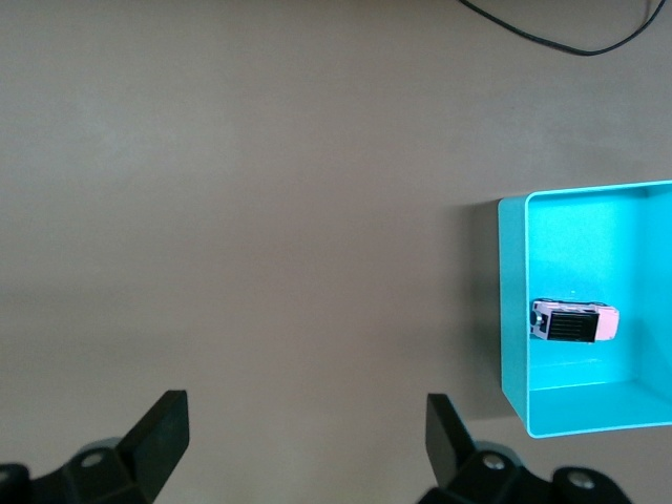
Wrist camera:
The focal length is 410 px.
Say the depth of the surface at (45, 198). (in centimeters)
I'd say 54.7 cm.
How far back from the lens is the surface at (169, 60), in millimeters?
About 529 mm.
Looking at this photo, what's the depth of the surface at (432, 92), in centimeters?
It's 55.1 cm away.
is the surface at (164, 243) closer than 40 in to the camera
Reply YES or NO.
YES.
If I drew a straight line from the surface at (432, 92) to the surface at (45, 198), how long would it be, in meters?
Close to 0.545 m.
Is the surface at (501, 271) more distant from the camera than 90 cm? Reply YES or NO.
NO.
